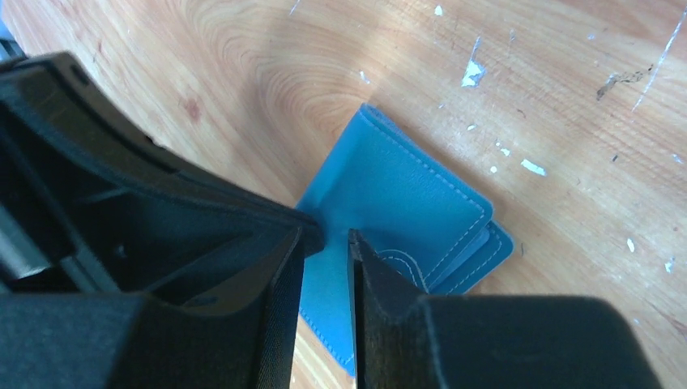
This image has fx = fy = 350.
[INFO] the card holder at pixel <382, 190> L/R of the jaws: right
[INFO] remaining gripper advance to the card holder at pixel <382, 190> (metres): 0.011
